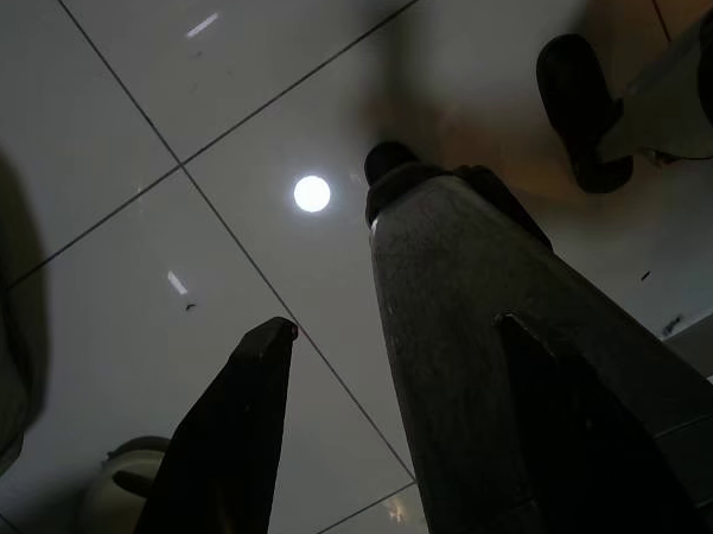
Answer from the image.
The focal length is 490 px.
lens-to-point column 156, row 154 distance	59.9 cm
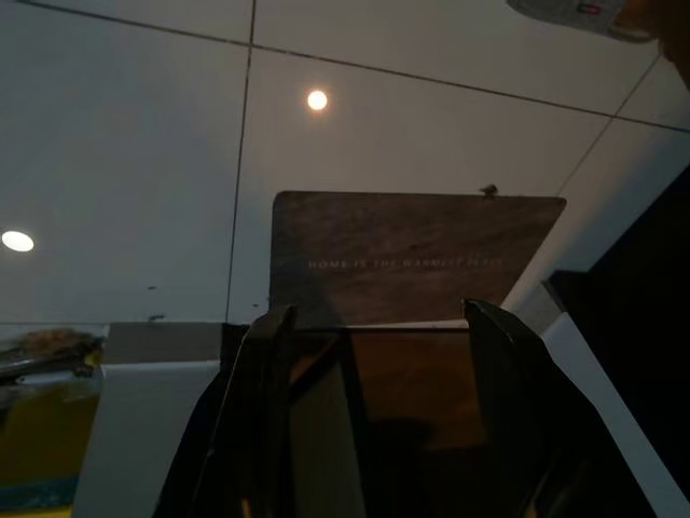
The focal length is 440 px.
lens-to-point column 569, row 77 distance	60.5 cm
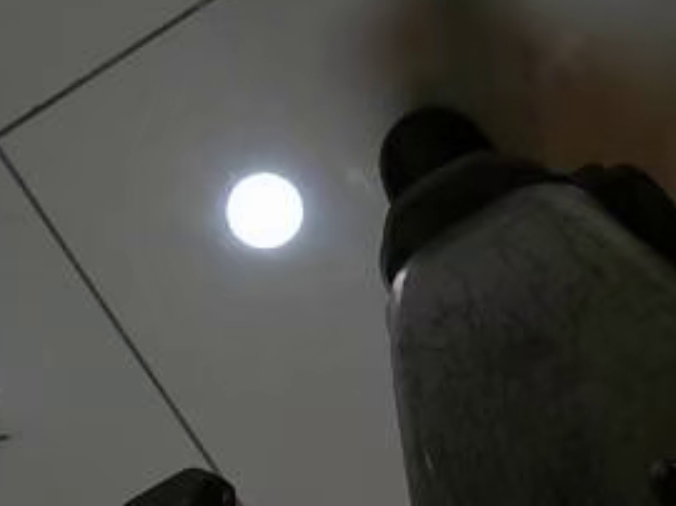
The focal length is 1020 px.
lens-to-point column 111, row 464 distance	65.2 cm
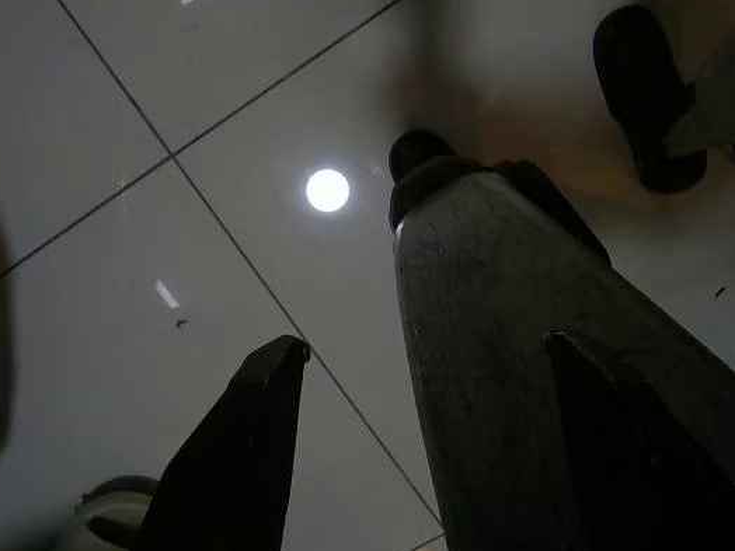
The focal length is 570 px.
lens-to-point column 138, row 128 distance	60.1 cm
